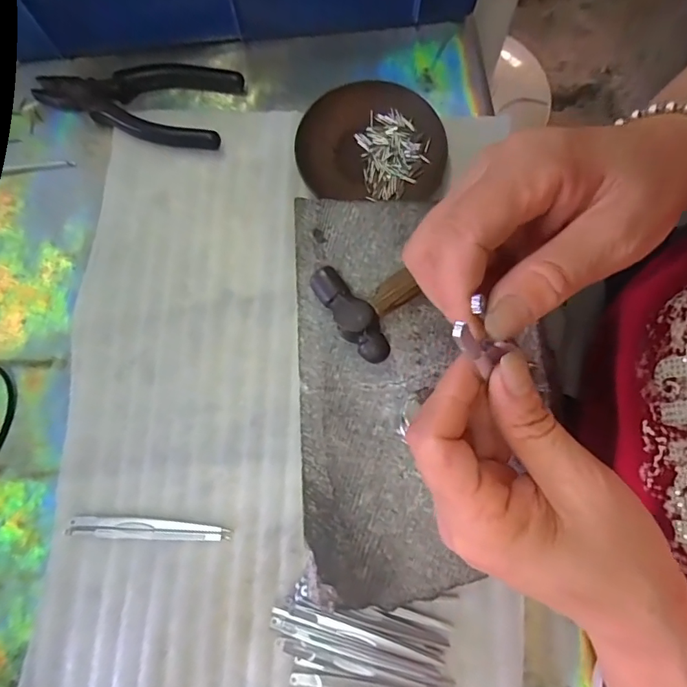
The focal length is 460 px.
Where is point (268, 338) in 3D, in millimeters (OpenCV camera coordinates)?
(-56, -4, 339)

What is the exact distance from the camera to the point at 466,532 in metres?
0.16

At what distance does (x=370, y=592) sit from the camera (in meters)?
0.25

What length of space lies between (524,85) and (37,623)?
117.9 centimetres

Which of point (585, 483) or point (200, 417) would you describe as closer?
point (585, 483)

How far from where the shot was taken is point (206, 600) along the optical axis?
0.30 m

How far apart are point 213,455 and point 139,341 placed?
0.332ft

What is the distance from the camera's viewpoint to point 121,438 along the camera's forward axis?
32.4 centimetres

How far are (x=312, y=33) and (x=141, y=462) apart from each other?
14.94 inches

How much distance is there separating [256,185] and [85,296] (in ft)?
0.51

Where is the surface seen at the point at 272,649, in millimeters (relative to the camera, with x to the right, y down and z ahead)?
(-46, 199, 296)

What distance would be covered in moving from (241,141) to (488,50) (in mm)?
830

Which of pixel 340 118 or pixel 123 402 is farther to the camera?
pixel 340 118

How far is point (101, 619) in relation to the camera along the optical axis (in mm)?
298

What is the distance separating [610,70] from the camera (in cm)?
100.7

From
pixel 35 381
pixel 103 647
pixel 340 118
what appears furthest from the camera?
pixel 340 118

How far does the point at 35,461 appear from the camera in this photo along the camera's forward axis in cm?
32.3

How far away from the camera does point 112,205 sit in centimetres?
36.5

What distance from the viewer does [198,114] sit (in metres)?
0.38

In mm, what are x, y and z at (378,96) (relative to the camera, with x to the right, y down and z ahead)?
(28, -202, 372)

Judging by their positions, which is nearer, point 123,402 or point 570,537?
point 570,537

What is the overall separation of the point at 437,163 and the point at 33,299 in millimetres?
332

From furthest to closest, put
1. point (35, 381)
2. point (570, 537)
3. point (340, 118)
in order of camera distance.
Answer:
point (340, 118) → point (35, 381) → point (570, 537)
